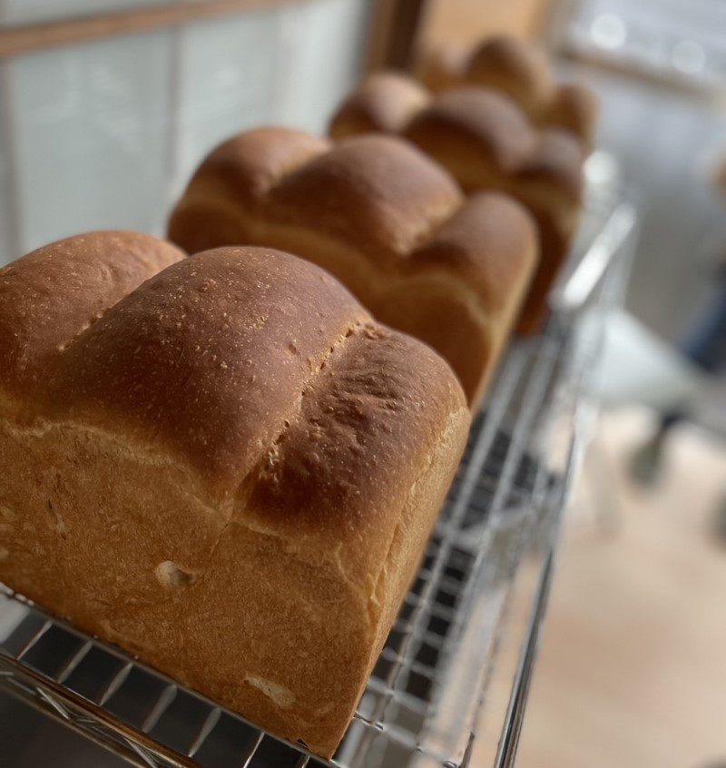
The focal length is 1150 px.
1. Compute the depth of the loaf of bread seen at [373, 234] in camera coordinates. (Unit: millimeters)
507 mm
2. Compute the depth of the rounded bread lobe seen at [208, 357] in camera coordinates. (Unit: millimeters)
368 mm
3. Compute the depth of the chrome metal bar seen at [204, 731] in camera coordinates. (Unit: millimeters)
402 mm
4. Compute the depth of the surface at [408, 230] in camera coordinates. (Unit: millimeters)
517 mm
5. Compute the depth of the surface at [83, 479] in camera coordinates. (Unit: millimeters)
373 mm
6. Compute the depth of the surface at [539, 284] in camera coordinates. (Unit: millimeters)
656 mm
